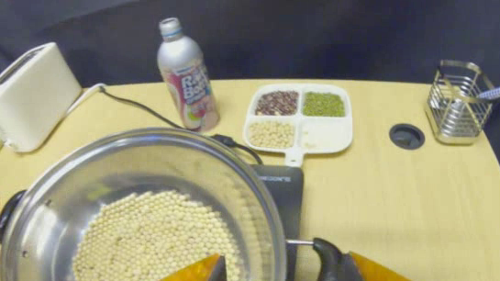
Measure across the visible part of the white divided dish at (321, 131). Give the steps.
Real size ≈ 16.2 cm
Opposite edges: (244, 124), (351, 124)
Size in the image = 351 - 244 = 107 px
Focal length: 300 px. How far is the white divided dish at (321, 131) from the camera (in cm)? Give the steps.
Depth = focal length · real size / size in the image = 300 · 16.2 / 107 = 45.4 cm
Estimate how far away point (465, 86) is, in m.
0.375
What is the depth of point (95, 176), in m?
0.265
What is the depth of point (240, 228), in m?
0.235
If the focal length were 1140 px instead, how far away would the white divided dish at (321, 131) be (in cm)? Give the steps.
Depth = focal length · real size / size in the image = 1140 · 16.2 / 107 = 172.6 cm
